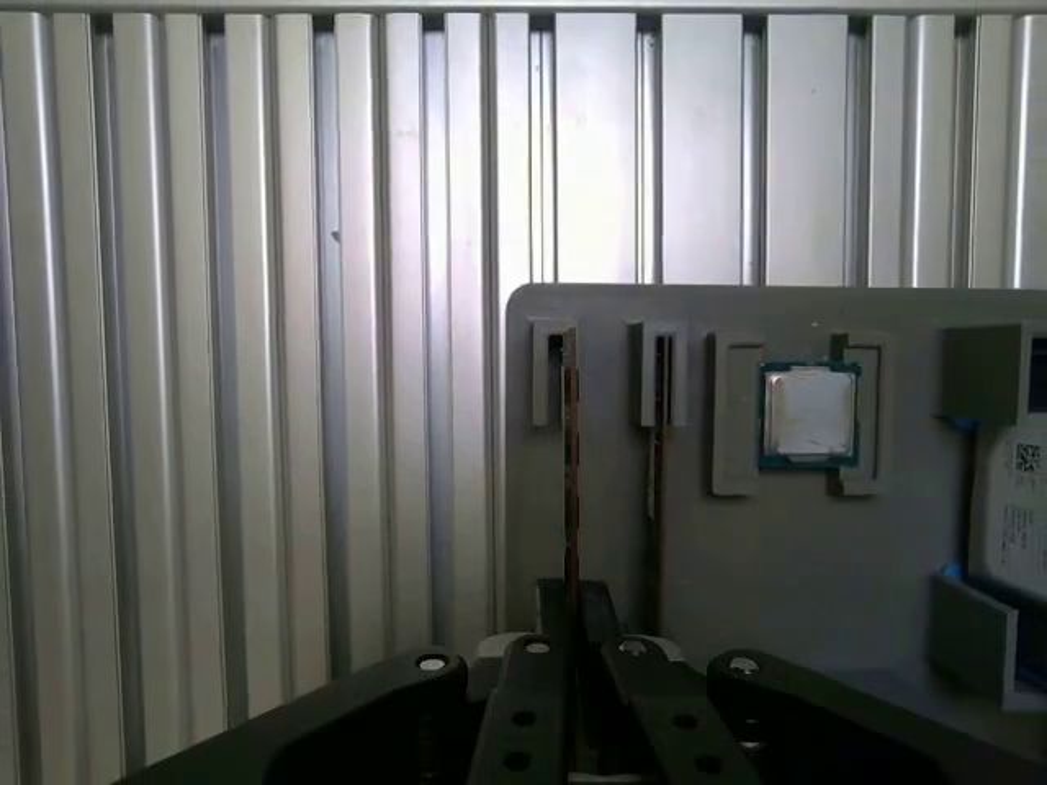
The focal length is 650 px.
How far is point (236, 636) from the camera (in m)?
0.245
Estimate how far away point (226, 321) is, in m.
0.238
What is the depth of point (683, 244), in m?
0.239
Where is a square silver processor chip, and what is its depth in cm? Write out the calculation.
Pixel: (808, 399)
Edges: (810, 367), (810, 458)
Apparent size = 458 - 367 = 91 px
Actual size ≈ 3.2 cm
Distance = focal length × actual size / apparent size = 650 × 3.2 / 91 = 22.9 cm
